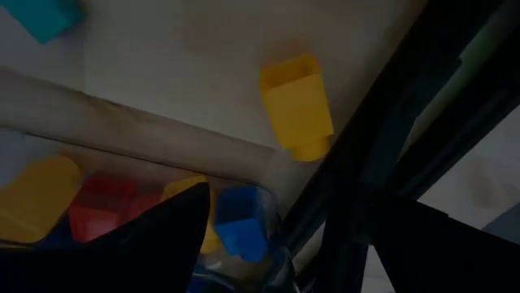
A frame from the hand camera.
Which way should you move, and how far in each direction, so you point directly at the yellow block @ 298,106? Reply in plain English.

Needs 0.3 in right and 1.1 in up to point at the yellow block @ 298,106.

Determine the lateral and vertical displacement of the end effector required to align it with the black frame rail @ 390,122 in the gripper's own frame. Reply in plain English.

Just 2.4 in right and 0.7 in up.

How much more forward travel do the fingers need to be level with the yellow block @ 298,106? Reply in plain English.

Around 1.4 in to go.

Would the hand remain short of the black frame rail @ 390,122 following a 3 in forward move along its axis? Yes or no?

no

